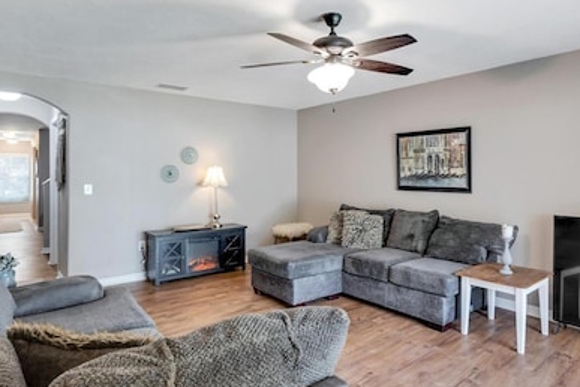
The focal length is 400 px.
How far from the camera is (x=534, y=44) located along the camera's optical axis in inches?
119

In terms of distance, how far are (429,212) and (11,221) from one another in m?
12.8

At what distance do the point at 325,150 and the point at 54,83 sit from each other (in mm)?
3346

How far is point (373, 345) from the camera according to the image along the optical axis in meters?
3.11

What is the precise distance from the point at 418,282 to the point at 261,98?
11.0 feet

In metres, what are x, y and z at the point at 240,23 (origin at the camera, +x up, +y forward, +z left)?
(1.19, 2.87, 0.32)

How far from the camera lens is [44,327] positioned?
126cm

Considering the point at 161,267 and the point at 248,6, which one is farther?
the point at 161,267

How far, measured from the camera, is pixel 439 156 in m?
4.31

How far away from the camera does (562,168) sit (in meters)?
3.26

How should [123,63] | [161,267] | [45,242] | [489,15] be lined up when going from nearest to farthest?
1. [489,15]
2. [123,63]
3. [161,267]
4. [45,242]

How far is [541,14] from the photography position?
8.03 ft

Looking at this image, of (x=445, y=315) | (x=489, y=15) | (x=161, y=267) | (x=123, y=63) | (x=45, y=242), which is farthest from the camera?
(x=45, y=242)

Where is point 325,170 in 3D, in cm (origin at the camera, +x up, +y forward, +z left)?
(35, 601, -58)

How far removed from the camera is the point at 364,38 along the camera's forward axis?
3.05m

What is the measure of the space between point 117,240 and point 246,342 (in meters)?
4.67

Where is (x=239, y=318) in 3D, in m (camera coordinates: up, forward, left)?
(-0.31, 1.05, 0.12)

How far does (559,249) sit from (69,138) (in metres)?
5.10

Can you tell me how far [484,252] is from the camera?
357 cm

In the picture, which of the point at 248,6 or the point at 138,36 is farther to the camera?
the point at 138,36

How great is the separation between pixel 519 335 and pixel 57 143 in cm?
587

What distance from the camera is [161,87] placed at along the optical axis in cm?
514

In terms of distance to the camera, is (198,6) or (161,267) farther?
(161,267)
